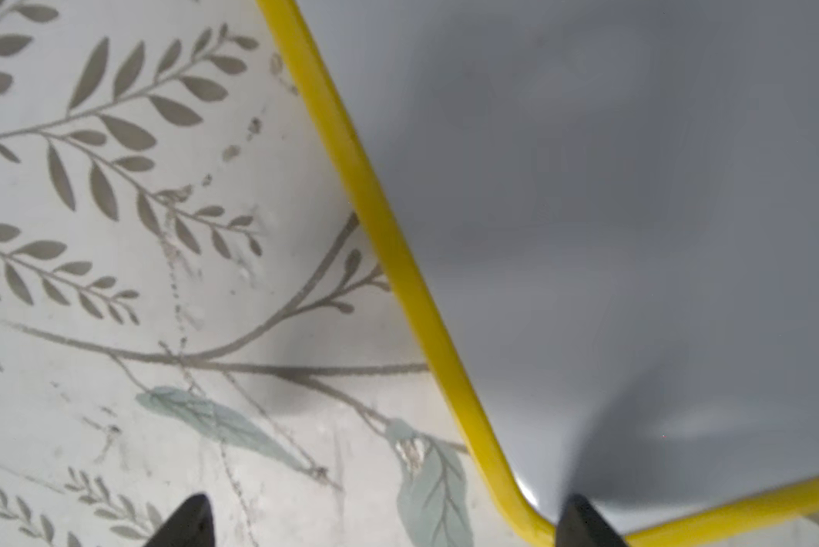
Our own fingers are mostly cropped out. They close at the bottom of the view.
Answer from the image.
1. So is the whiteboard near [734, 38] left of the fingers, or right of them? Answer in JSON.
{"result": "right"}
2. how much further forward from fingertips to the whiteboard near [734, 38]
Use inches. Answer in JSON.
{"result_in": 0.8}
